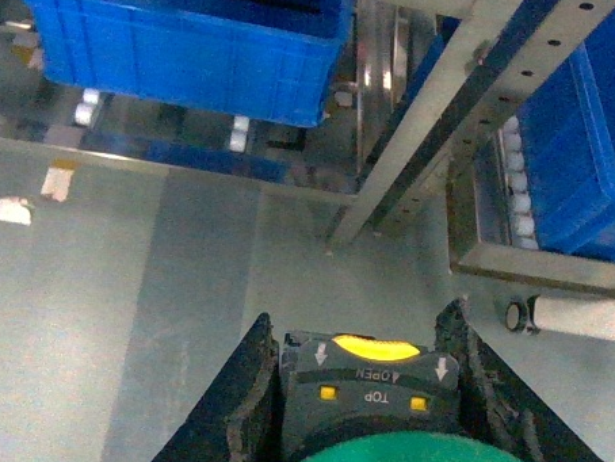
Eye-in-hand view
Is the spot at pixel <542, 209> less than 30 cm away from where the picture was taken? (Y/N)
N

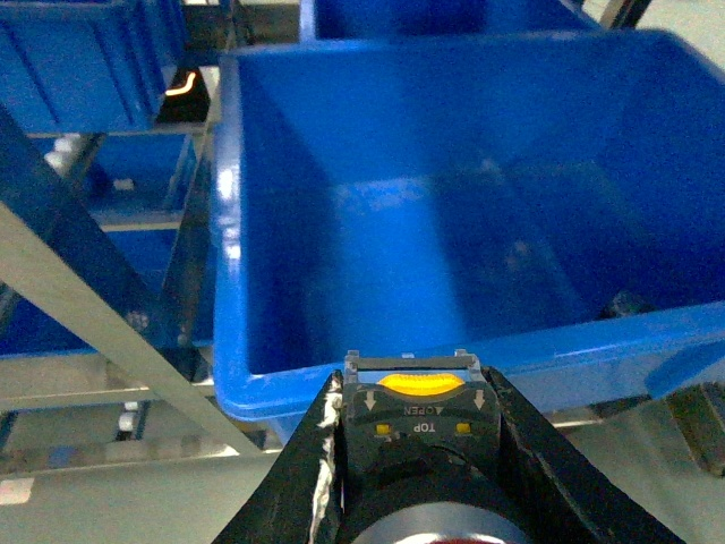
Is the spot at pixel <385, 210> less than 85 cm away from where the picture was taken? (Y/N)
Y

